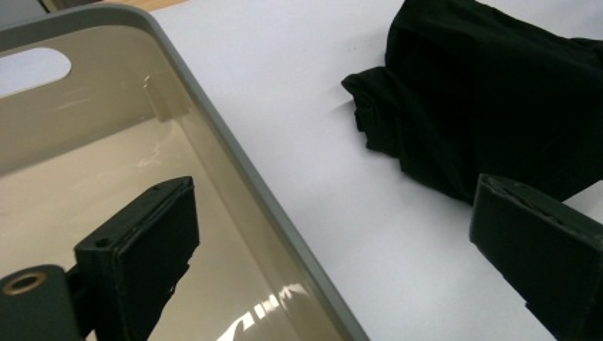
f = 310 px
The spot at [104, 60] closer than the bin located at [215, 135]? Return a boolean. -> False
The cloth located at [489, 100] closer than the spot at [525, 193]? Return a boolean. -> False
The spot at [512, 132] closer than the spot at [204, 191]? Return a boolean. -> True
Now find how far the spot at [512, 132] is from the cloth located at [489, 100]. Use mm. -> Around 22mm
In this picture, how far from the camera is the spot at [23, 154], in mm? -> Around 216mm
